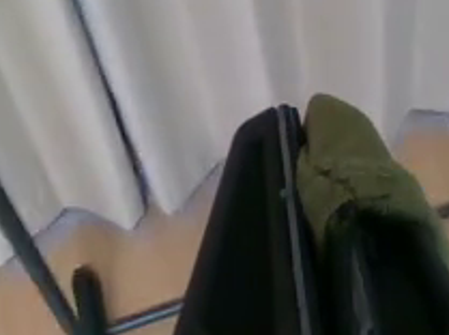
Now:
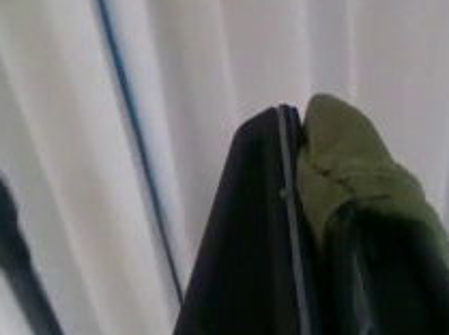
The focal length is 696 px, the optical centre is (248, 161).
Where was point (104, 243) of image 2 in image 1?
[11, 13]
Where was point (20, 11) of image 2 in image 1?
out of view
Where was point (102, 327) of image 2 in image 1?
[30, 131]
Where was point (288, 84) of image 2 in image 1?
out of view
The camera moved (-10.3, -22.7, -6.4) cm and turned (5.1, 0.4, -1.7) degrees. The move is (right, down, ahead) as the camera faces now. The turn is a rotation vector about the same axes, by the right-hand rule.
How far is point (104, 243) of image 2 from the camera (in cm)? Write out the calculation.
Match in image 1: (11, 13)
Lens distortion: small
Without the rotation = (11, 13) rotated by (-5.1, -0.4, 1.7) degrees = (13, 70)
Parallax in y = 70 - 243 = -173 px
Pixels from centre = 70 - 161 = -91 px
Depth = (focal length * move down - pixels from centre * move ahead) / parallax = (696 * (-22.7) - (-91) * (-6.4)) / (-173) = (-15799.2 - 582.4) / (-173) = -16381.6 / (-173) = 94.7 cm
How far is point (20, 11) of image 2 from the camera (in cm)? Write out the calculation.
Match in image 1: out of view, so can't triangulate
Depth by eye ~ 68.7 cm
